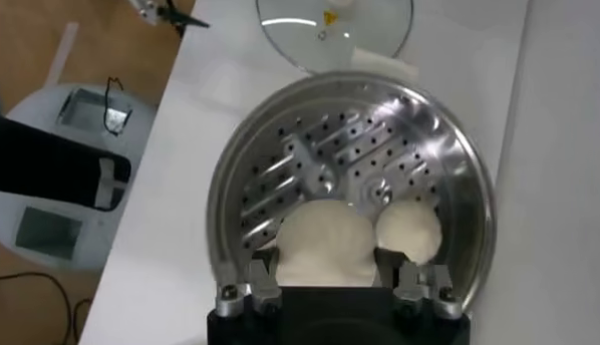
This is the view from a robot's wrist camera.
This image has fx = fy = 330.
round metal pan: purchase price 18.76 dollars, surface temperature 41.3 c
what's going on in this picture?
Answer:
a gripper is reaching into a shiny metal steamer holding two round white buns on a white table, with a glass lid nearby.
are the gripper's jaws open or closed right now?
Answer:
the gripper is open, with its fingers spread apart.
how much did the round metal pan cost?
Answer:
18.76 dollars
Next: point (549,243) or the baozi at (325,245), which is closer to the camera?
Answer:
The baozi at (325,245), it seems.
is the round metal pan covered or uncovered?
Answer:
uncovered, lid is off
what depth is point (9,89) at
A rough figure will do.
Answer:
About 133 cm.
